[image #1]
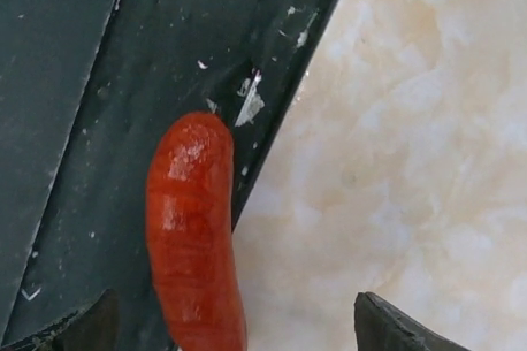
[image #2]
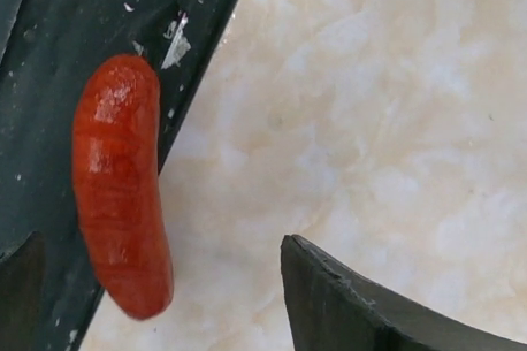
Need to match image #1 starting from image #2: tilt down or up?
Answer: up
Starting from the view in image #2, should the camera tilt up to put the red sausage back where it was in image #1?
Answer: yes
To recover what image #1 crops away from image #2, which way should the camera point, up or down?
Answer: down
